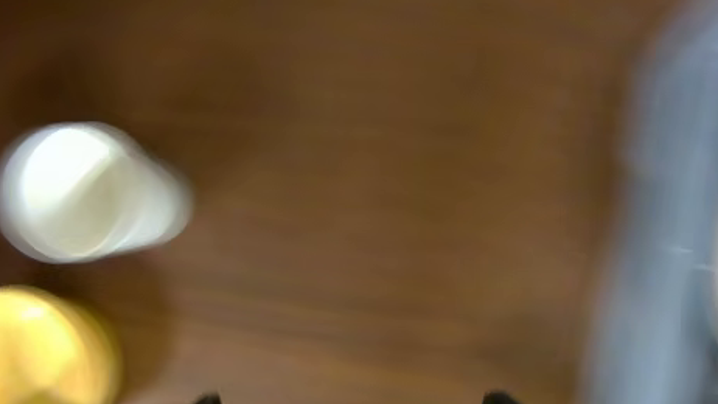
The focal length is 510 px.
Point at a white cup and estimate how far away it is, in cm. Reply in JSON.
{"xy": [89, 201], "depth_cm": 33.7}
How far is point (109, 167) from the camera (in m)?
0.33
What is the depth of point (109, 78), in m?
0.37
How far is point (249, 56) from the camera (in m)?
0.36
